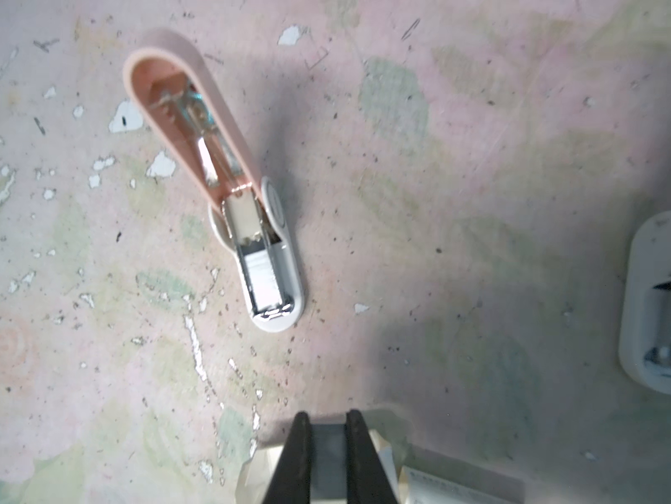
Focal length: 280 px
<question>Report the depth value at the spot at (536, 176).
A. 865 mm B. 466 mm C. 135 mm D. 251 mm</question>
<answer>C</answer>
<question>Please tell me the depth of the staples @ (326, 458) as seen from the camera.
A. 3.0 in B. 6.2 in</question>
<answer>A</answer>
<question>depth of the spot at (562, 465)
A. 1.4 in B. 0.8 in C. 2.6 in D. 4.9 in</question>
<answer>D</answer>
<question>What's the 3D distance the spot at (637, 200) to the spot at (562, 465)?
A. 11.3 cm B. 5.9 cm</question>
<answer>A</answer>
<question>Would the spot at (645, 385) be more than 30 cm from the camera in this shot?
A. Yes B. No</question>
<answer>B</answer>
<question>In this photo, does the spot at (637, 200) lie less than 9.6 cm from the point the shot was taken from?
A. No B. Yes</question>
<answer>A</answer>
